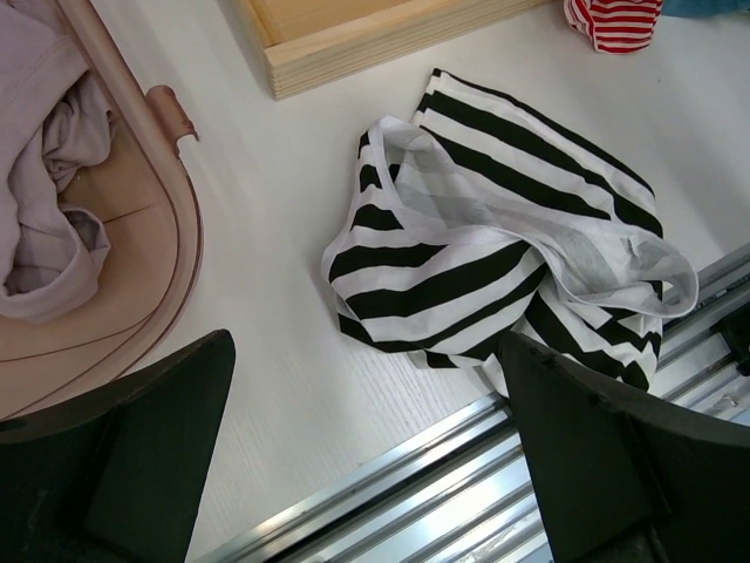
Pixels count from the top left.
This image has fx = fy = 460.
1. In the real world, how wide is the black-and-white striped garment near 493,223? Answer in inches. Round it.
10 inches
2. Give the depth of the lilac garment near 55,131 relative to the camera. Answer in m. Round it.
0.33 metres
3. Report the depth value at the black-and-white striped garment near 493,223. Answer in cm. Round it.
33 centimetres
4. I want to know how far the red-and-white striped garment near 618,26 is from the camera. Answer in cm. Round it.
44 centimetres
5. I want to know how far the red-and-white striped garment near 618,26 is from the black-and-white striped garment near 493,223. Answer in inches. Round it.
11 inches
